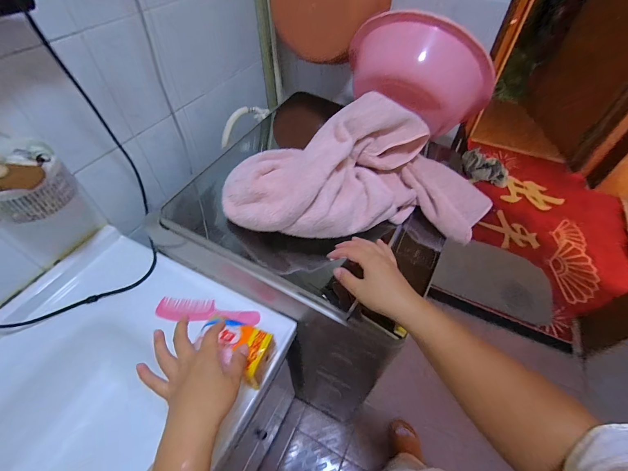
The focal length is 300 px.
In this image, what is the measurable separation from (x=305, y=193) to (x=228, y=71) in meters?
0.590

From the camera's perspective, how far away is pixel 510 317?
1.365 meters

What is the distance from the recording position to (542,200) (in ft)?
5.796

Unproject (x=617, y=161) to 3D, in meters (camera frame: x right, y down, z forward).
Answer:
(1.705, -0.414, 1.661)

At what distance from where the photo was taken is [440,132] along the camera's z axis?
29.38 inches

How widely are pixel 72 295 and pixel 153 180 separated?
0.978 ft

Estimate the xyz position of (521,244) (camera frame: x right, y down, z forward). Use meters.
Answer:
(1.143, 0.051, 1.632)

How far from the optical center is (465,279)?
69.42 inches

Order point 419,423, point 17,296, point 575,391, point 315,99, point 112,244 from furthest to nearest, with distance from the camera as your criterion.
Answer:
point 575,391
point 419,423
point 315,99
point 112,244
point 17,296

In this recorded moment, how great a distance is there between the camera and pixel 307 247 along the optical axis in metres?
0.580

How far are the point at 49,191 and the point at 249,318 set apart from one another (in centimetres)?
38.0

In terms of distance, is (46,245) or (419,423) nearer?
(46,245)

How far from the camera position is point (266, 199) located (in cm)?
50.8

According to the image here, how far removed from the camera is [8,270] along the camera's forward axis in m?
0.532

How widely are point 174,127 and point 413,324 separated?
707mm

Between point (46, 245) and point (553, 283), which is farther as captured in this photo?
point (553, 283)

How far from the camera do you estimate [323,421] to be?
1122mm

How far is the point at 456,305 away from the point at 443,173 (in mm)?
1028

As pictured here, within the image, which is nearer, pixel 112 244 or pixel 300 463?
pixel 112 244

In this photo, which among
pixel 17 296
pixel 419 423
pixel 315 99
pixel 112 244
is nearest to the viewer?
pixel 17 296

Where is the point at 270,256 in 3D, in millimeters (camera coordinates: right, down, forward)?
(-85, 42, 578)

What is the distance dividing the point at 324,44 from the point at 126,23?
466 millimetres

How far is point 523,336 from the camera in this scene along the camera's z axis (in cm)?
131.7
